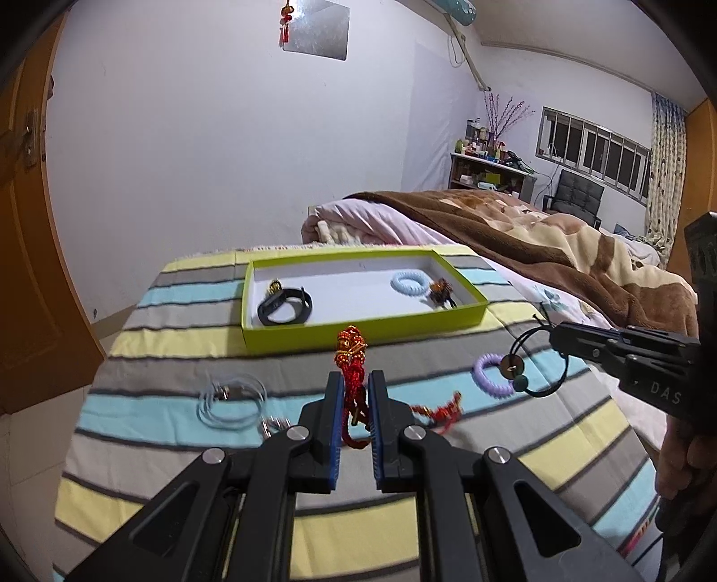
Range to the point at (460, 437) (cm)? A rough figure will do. 20 centimeters
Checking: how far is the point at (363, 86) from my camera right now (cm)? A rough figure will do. 121 centimeters
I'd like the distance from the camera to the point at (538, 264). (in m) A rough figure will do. 0.63 meters
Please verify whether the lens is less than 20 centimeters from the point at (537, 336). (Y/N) N
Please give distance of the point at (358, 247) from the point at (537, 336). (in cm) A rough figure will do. 32 centimeters
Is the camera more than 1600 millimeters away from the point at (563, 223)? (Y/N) N
